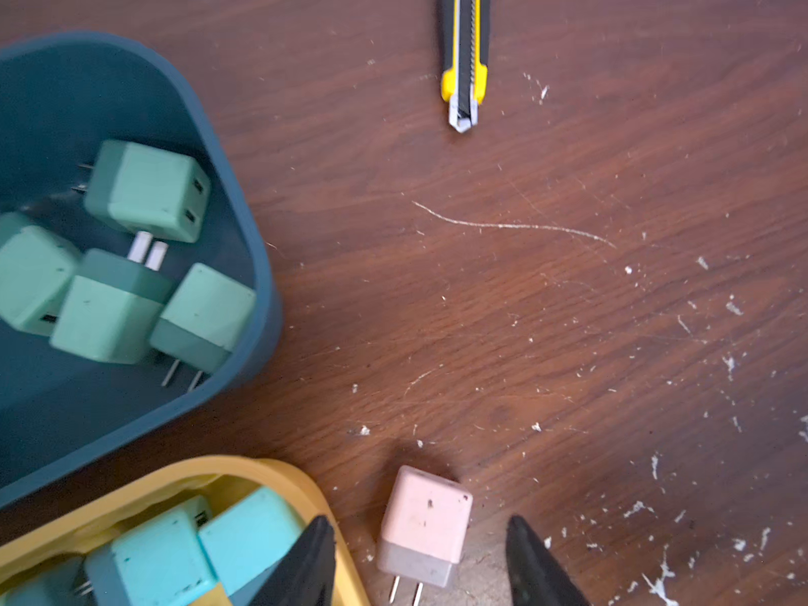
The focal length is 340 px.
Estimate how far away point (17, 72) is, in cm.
14.4
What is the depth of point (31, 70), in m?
0.145
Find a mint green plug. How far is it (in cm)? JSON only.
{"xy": [149, 186], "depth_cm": 17.5}
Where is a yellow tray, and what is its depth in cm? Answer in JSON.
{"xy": [183, 478], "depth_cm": 12.7}
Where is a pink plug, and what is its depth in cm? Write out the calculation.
Position in the image: (429, 506)
Edge pixels: (381, 530), (461, 549)
Size in the image = sqrt((461 - 381)^2 + (549 - 530)^2) = 82 px
True size ≈ 4.1 cm
Distance = focal length * true size / size in the image = 340 * 4.1 / 82 = 17.0 cm
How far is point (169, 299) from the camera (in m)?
0.179
